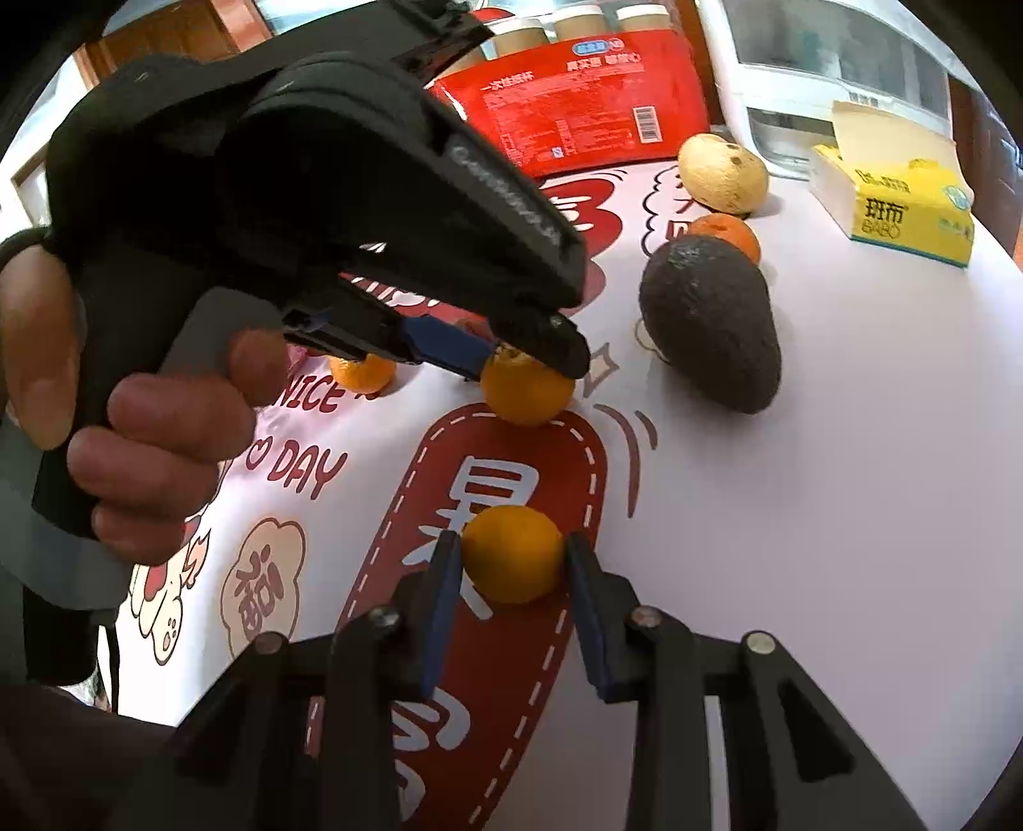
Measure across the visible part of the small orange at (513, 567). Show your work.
Real size ~ 3.1 cm
Opposite edges: (513, 505), (513, 605)
Size in the image = 605 - 505 = 100 px
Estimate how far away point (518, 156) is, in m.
0.335
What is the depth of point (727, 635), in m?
0.099
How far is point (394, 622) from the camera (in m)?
0.075
